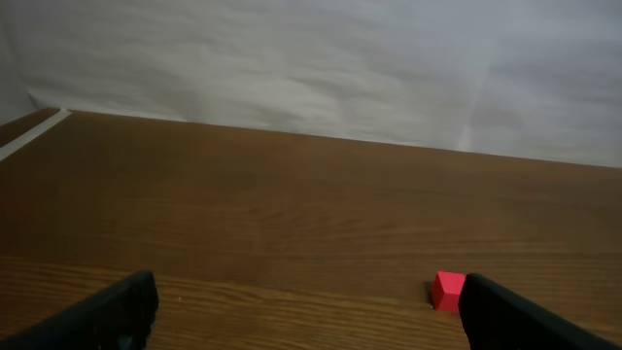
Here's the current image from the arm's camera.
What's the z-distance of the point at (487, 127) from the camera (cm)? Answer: 62.1 cm
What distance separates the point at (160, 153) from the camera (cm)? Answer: 53.5 cm
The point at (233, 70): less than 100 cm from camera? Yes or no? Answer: yes
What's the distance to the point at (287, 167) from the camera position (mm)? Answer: 530 mm
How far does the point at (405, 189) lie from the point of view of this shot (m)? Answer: 0.500 m
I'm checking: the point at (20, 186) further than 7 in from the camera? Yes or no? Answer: yes
